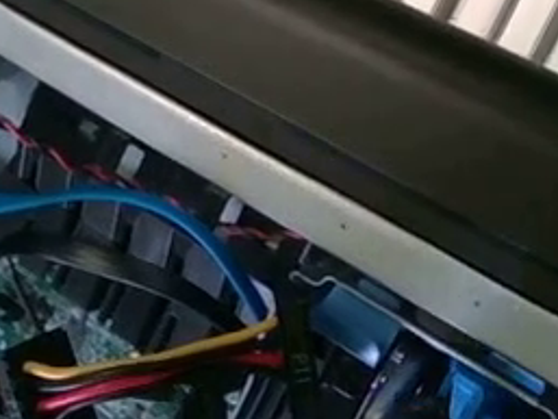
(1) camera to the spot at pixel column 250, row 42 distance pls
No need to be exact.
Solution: 0.17 meters
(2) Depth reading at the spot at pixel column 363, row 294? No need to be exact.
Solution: 0.18 meters
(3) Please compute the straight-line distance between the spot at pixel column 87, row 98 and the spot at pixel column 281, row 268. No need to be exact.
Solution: 0.08 meters
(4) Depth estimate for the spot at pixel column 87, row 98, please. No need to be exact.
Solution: 0.18 meters
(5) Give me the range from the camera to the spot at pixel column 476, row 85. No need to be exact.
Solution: 0.16 meters
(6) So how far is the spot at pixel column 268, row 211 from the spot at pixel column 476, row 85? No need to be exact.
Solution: 0.05 meters
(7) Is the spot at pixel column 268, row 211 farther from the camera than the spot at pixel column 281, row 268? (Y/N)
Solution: N
